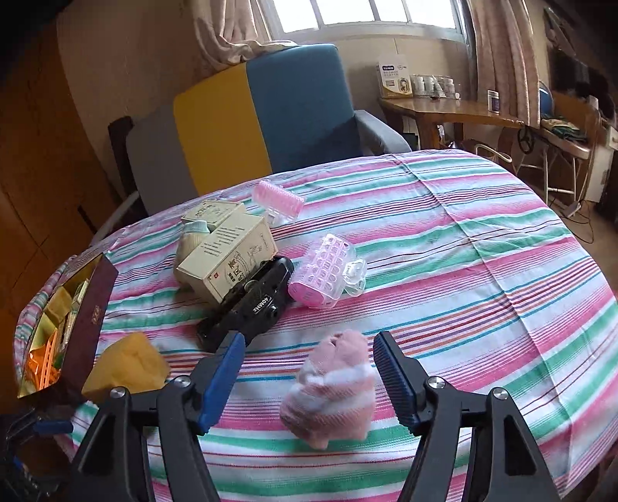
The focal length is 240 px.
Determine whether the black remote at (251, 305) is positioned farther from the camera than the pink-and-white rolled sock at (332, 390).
Yep
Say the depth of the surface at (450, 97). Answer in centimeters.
79.3 cm
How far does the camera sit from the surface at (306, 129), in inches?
31.2 in
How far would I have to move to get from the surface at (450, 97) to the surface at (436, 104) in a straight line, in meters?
0.338 m
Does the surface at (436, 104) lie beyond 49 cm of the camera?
Yep
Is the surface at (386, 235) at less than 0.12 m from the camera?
Nope
